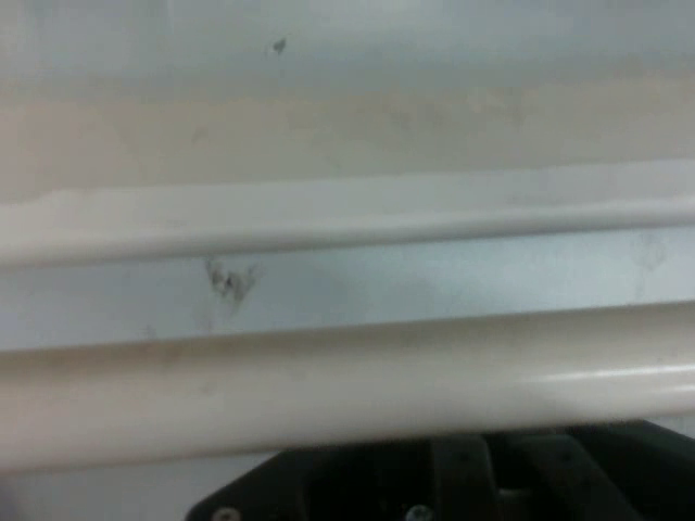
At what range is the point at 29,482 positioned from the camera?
221mm

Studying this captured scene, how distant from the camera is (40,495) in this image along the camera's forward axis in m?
0.221

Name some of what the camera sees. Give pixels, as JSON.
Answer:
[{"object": "black linkage", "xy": [457, 477]}, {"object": "cream handle bar", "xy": [348, 380]}]

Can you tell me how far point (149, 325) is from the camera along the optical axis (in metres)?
0.245

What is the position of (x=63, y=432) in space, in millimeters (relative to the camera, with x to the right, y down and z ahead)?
(-52, 32, 121)

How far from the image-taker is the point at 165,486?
0.731 feet

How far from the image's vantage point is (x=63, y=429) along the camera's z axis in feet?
0.396

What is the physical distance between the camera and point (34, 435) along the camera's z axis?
120 mm

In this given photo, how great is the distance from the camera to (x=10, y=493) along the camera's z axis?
0.722 ft

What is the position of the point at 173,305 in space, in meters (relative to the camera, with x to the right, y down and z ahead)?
(-0.065, 0.017, 0.245)

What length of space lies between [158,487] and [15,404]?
0.373 feet

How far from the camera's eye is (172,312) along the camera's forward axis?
0.803 feet
